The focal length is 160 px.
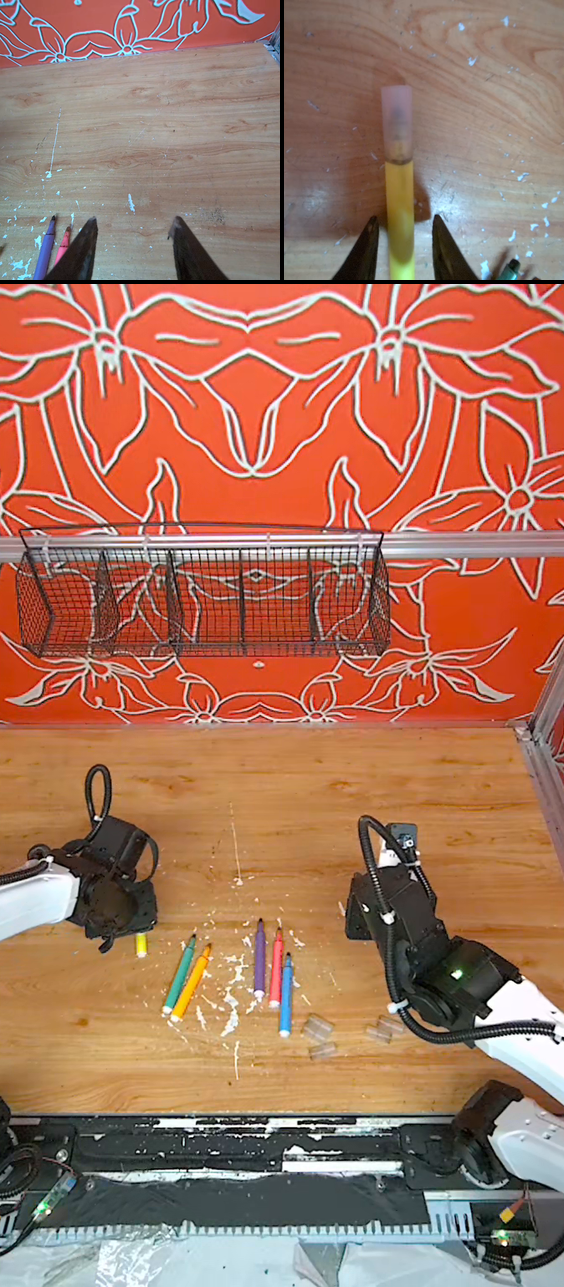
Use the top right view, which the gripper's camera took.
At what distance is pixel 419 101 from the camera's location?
0.290 ft

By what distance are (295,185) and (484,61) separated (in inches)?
4.92

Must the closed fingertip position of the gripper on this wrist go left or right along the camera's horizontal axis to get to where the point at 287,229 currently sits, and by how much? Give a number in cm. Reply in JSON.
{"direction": "left", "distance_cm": 6.3}

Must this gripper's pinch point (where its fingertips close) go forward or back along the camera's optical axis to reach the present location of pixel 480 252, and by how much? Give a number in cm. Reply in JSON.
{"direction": "forward", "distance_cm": 3.0}

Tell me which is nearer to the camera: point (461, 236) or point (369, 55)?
point (369, 55)

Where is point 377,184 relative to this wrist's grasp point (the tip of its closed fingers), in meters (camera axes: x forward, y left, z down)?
(-0.004, 0.013, -0.023)

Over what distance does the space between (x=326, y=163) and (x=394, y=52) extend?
0.067 meters

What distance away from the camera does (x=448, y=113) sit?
95 mm

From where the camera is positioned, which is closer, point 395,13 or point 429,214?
point 395,13

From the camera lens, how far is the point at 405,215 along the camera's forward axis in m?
0.088

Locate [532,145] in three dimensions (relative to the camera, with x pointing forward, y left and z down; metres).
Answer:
(0.118, -0.072, 0.003)

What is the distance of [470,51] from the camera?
92 millimetres

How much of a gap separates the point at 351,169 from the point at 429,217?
58mm

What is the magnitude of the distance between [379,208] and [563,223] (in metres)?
0.145

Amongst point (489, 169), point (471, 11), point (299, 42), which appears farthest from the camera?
point (489, 169)

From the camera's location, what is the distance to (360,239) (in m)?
0.073

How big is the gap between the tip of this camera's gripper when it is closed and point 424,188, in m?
0.025

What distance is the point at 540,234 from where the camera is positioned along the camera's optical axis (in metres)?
0.138

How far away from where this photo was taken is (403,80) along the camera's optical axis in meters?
0.084

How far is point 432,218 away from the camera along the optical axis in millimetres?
107

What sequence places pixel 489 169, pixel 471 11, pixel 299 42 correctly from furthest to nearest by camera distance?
pixel 489 169
pixel 471 11
pixel 299 42

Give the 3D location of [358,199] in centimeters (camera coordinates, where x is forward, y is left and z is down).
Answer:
(8.9, 3.9, 3.3)

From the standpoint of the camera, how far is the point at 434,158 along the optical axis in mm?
98

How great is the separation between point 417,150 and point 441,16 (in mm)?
69

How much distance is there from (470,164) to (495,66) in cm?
5.8

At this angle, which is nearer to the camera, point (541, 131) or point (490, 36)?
point (490, 36)

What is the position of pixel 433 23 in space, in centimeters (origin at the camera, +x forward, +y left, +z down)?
(8.2, -0.4, -5.8)
